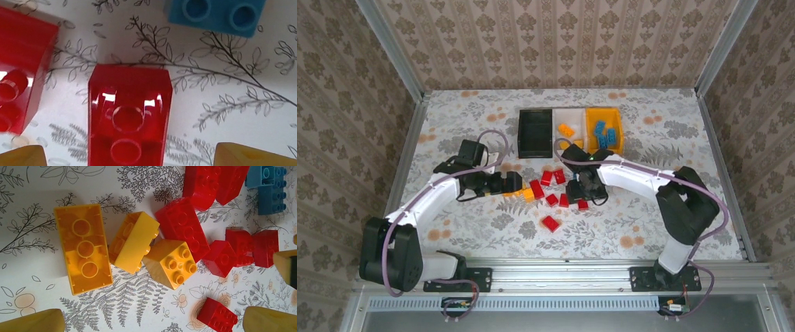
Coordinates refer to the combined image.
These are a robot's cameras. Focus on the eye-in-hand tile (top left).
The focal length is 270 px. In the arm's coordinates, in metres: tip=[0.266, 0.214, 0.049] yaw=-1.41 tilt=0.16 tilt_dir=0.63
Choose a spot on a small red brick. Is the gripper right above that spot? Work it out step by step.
Small red brick: pixel (127, 124)
Spot straight below the gripper: (132, 134)
Gap right in the image ~ -0.001 m
Gap up in the image ~ 0.005 m
Image right, in the arm's axes = (cos(yaw), sin(yaw)) = (cos(-1.41), sin(-1.41)) = (0.160, -0.987)
Image up, in the arm's axes = (-sin(yaw), cos(yaw)) = (0.987, 0.160)
Move = gap right * image right + gap up * image up = -0.001 * (0.160, -0.987) + 0.005 * (0.987, 0.160) = (0.005, 0.002) m
Goal = tip + move = (0.266, 0.214) + (0.005, 0.002) = (0.271, 0.216) m
Length of the move = sqrt(0.005**2 + 0.002**2) = 0.005 m
Lined up (within 0.02 m)? 0.005 < 0.02, so yes
